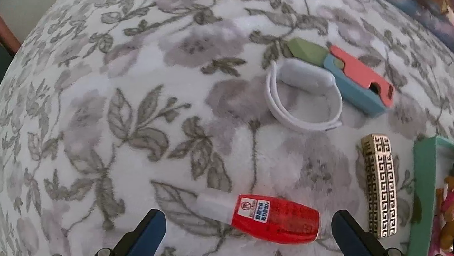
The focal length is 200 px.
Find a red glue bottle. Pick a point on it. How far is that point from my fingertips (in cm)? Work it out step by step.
Where the fingertips would meet: pixel (247, 206), depth ≈ 13.1 cm
Red glue bottle: pixel (270, 219), depth ≈ 10.7 cm
Forward = object depth − fingertip depth = 10.7 − 13.1 = -2.4 cm
Right of the fingertips ≈ 1.3 cm
Down from the fingertips ≈ 0.2 cm
Straight-line distance = √(forward² + right² + down²) = √((-2.4)² + 1.3² + 0.2²) = 2.7 cm
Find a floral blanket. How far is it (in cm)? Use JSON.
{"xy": [129, 104], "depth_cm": 14.0}
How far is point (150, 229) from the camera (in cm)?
8.6
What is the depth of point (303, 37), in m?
0.163
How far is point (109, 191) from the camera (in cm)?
12.4
